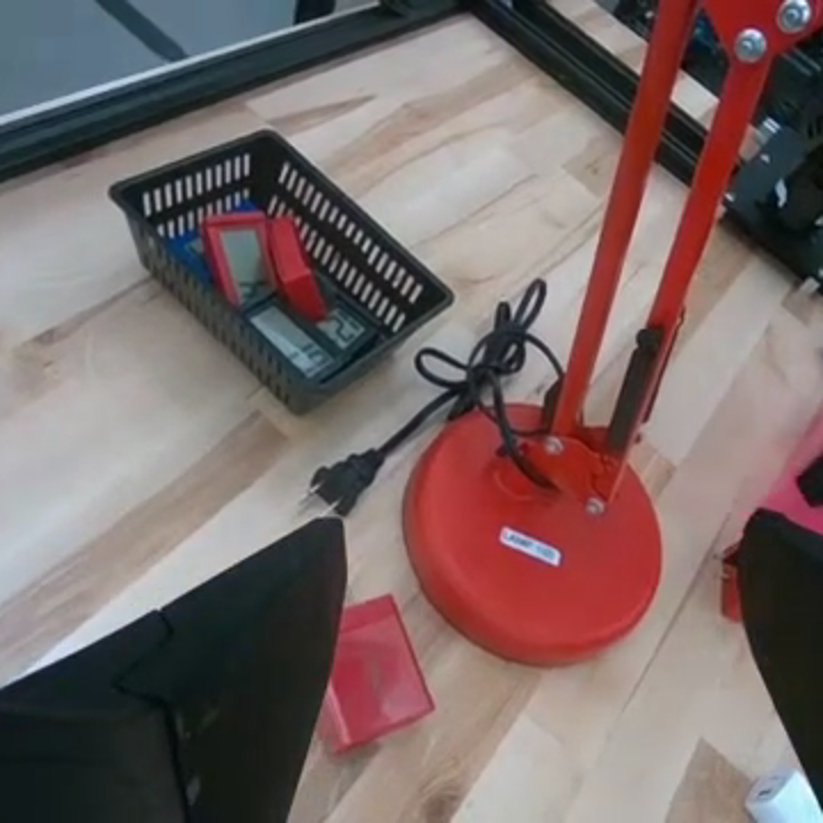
Compared with the fingertips, the plastic charger block at [376, 698] sits off to the side by 5.6cm left.
Along the tool axis, the plastic charger block at [376, 698] sits beyond the tool tip by 16.3cm.
Judging by the wrist camera, the tool tip reaches alignment with the plastic charger block at [376, 698] by moving down.
